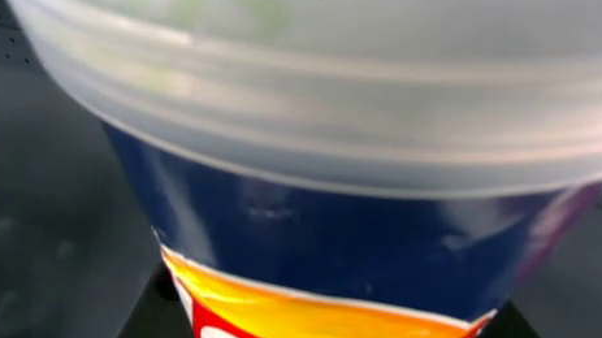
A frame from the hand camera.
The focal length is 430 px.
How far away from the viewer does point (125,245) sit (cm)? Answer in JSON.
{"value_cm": 30.4}

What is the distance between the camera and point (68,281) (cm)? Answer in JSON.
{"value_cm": 28.6}

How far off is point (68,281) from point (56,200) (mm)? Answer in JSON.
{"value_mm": 78}

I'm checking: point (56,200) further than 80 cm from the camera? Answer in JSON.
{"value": false}

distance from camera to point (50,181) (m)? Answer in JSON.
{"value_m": 0.344}

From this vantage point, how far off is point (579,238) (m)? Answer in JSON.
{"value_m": 0.305}

